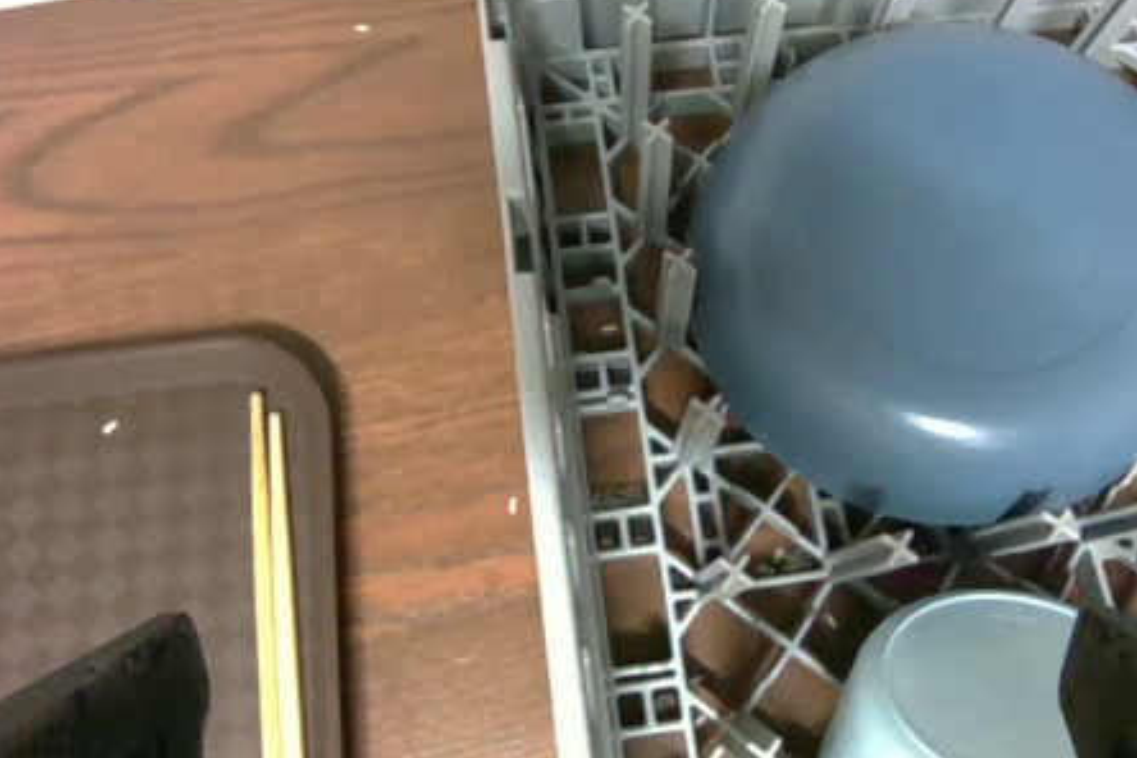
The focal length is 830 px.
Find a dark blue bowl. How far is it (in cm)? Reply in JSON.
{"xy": [959, 236], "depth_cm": 28.1}
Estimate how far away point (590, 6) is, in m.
0.377
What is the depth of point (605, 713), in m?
0.282
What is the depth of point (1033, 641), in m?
0.262
